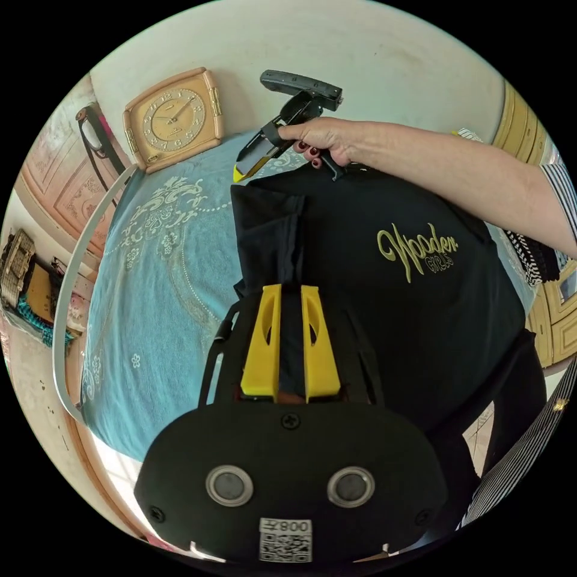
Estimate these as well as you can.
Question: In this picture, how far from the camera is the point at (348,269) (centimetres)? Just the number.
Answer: 23

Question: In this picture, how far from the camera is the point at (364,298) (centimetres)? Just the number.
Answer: 22

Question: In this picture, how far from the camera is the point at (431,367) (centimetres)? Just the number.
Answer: 17

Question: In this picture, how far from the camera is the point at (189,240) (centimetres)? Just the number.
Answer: 28

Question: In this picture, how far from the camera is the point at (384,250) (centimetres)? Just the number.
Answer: 24

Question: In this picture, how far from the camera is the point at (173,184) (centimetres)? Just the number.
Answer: 38

